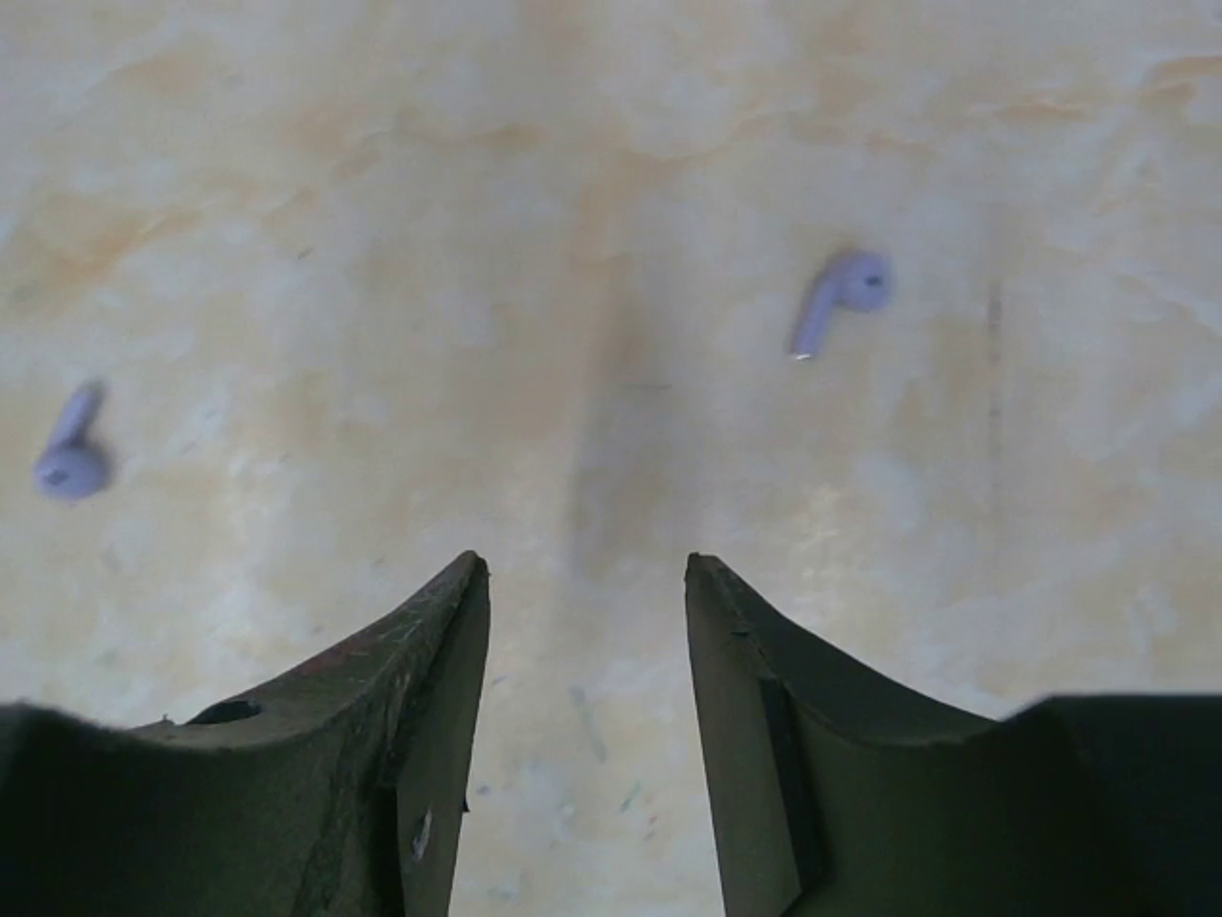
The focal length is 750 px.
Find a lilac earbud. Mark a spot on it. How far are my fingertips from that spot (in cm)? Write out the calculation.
Where the fingertips would meet: pixel (592, 566), depth ≈ 14.9 cm
Lilac earbud: pixel (854, 281), depth ≈ 20.0 cm
Forward = object depth − fingertip depth = 20.0 − 14.9 = 5.1 cm
Right of the fingertips ≈ 6.9 cm
Down from the fingertips ≈ -6.9 cm
Total distance = √(forward² + right² + down²) = √(5.1² + 6.9² + (-6.9)²) = 11.0 cm
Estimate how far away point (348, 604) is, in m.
0.22
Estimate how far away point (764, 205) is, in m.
0.20
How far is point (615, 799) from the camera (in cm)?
22.2
